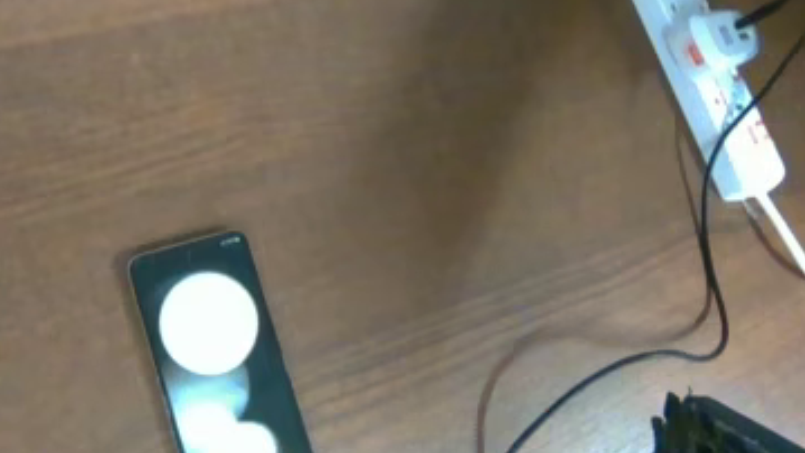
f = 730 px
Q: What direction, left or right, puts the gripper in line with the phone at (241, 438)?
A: The phone at (241, 438)? left.
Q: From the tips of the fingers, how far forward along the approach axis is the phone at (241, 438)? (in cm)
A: 22 centimeters forward.
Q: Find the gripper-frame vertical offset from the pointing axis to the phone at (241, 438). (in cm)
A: It's 24 centimeters down.
